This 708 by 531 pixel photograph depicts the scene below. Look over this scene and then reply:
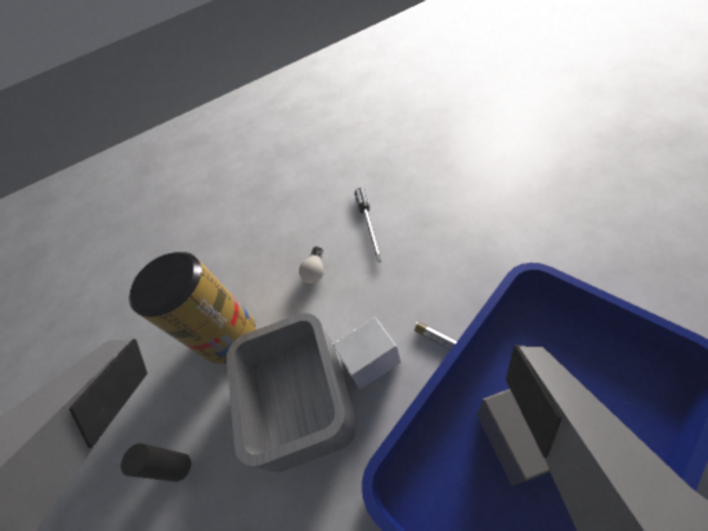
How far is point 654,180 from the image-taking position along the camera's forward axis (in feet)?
1.346

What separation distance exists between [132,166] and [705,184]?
0.840m

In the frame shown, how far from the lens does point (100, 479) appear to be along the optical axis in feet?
1.117

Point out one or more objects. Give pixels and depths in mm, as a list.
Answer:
- tray [595, 347]: 318 mm
- block [368, 353]: 314 mm
- can [190, 304]: 297 mm
- bulb [313, 266]: 401 mm
- bin [288, 394]: 348 mm
- screwdriver [364, 210]: 458 mm

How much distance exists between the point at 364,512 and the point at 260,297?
24.3 cm

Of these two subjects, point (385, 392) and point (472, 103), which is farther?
point (472, 103)

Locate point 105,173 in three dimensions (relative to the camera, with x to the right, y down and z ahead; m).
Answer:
(-0.456, -0.169, 0.652)

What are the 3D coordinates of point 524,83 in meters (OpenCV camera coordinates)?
(0.270, -0.287, 0.561)

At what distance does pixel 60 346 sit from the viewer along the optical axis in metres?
0.442

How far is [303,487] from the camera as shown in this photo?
0.303 meters

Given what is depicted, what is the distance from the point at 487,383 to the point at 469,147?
0.332 meters

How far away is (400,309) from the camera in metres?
0.380

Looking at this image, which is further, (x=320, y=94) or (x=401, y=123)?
(x=320, y=94)

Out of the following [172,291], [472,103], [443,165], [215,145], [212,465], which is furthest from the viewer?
[215,145]

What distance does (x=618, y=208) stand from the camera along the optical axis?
39.9cm

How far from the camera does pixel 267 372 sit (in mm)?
366

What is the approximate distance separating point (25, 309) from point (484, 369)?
0.599 meters

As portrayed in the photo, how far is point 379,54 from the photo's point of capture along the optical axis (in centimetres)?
70.5
